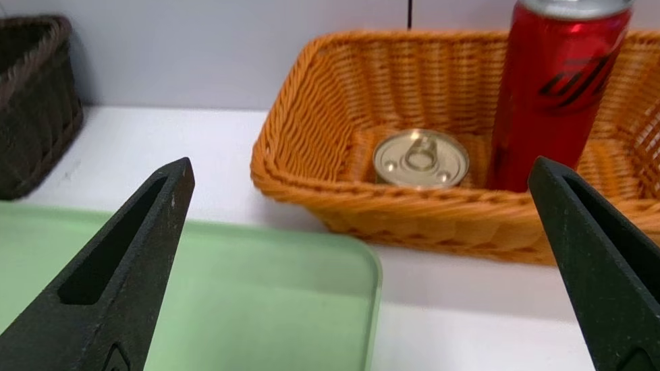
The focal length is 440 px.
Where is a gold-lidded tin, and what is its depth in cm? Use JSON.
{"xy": [418, 158], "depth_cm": 31.1}
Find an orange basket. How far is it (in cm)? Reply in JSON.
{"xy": [376, 83], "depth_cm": 38.2}
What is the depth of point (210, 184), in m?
0.39
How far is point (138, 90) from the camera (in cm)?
47.7
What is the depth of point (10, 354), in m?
0.07
